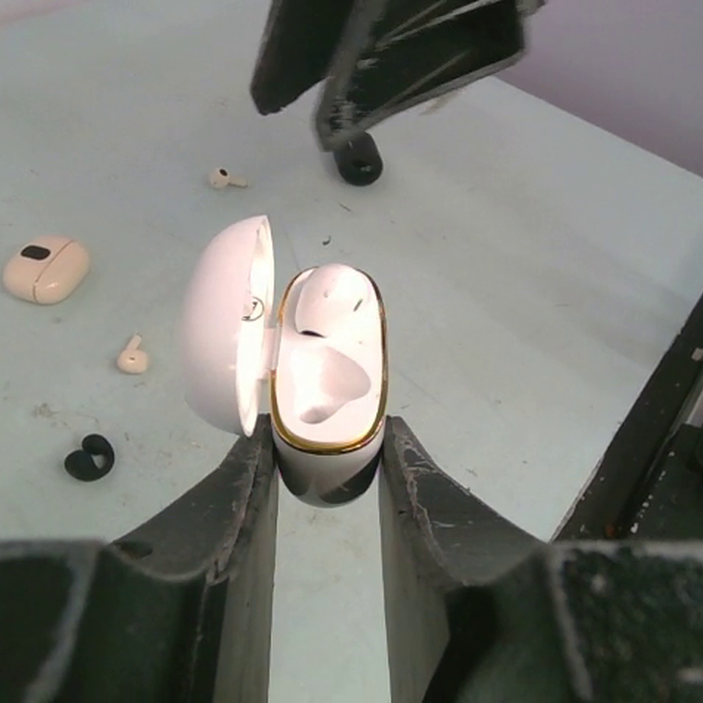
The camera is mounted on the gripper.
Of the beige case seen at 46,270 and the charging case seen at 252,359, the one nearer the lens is the charging case.
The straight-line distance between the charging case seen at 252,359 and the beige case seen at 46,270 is three hundred forty-two millimetres.
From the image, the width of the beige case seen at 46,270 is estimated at fifty-two millimetres.
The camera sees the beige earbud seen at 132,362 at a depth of three hundred eighty-five millimetres.
